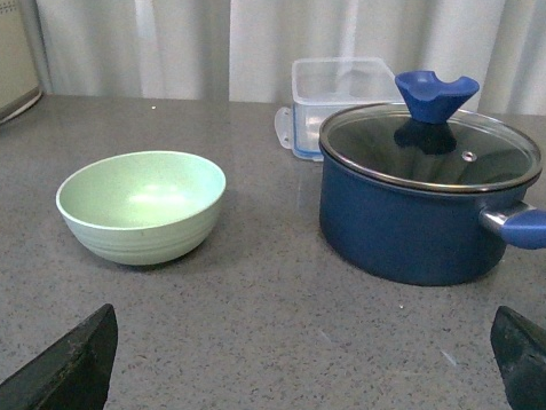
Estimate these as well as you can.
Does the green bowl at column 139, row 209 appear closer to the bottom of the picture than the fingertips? No
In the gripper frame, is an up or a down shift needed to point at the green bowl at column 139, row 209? Down
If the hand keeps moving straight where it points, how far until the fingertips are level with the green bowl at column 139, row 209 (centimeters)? 28.6 centimeters
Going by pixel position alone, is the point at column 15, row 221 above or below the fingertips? Above
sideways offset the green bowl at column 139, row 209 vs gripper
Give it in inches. Left: 4.6 inches
